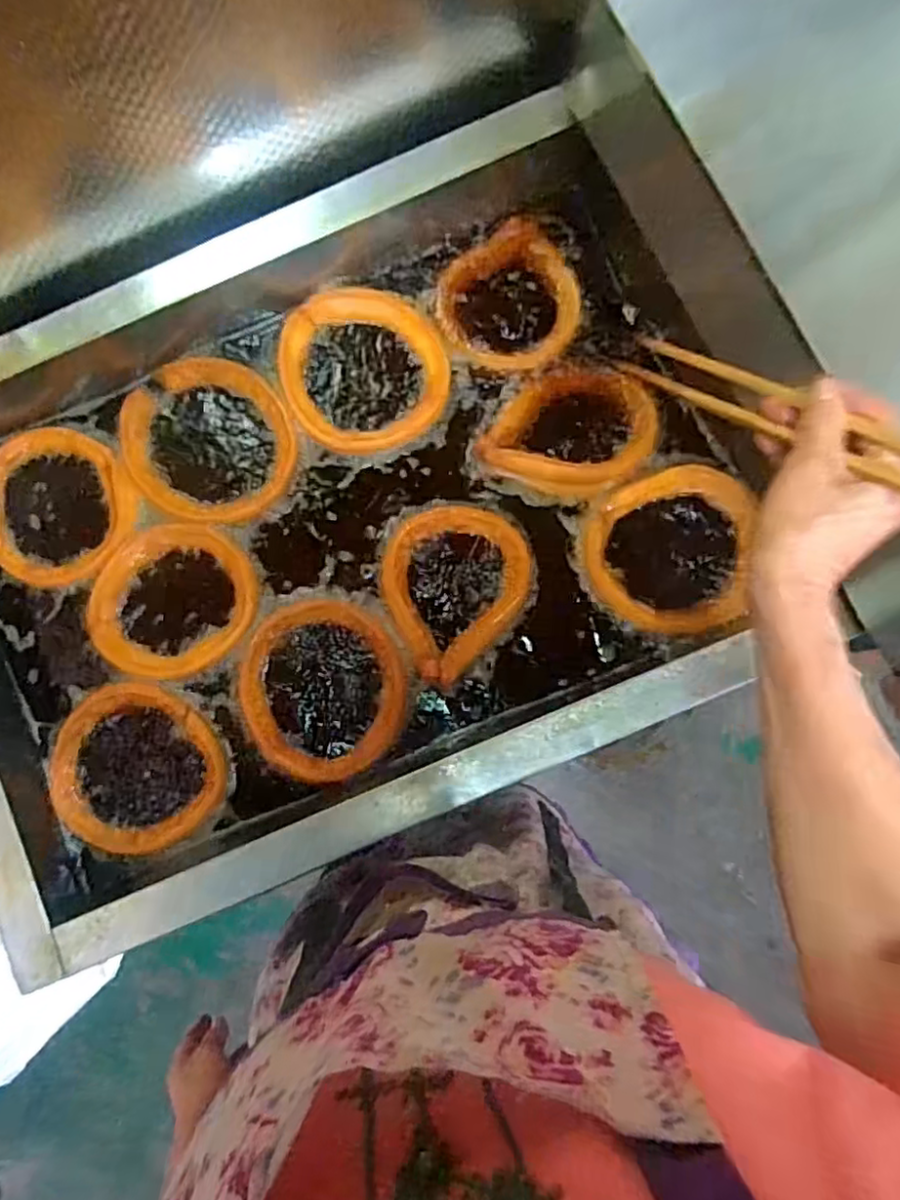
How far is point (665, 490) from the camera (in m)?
0.604
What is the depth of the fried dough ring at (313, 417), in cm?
67.4
